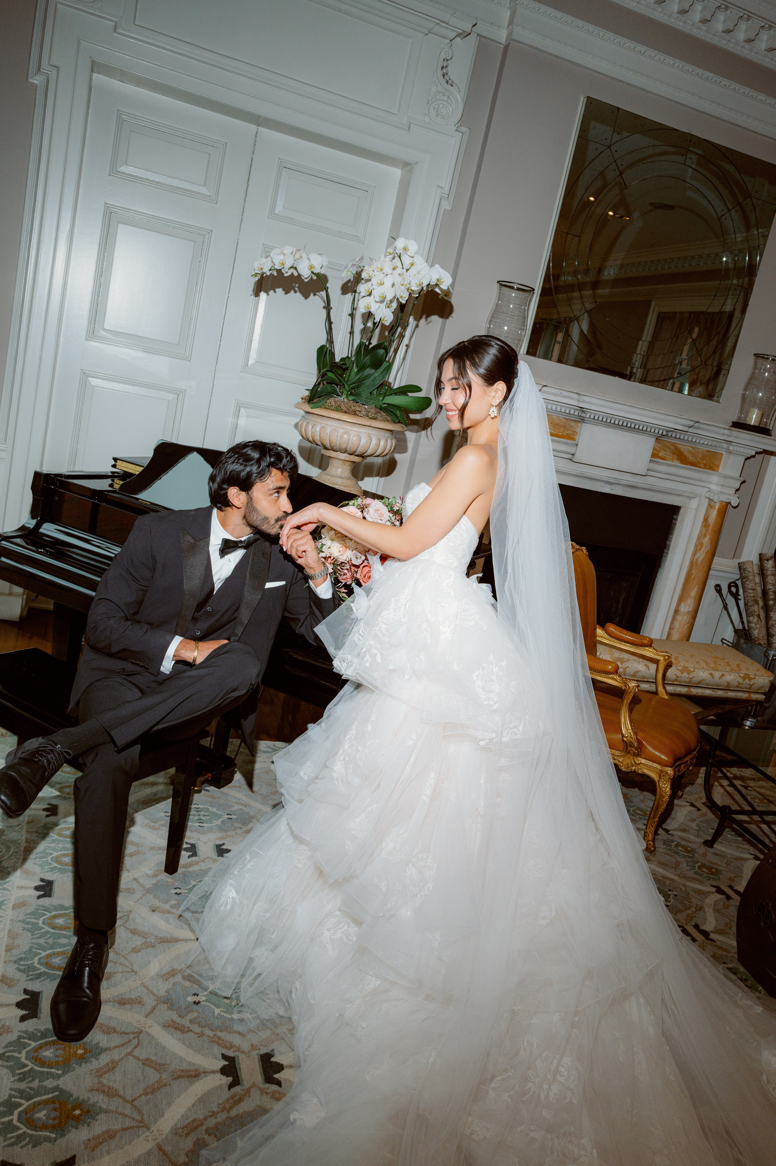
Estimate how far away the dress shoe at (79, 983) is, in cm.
211.1
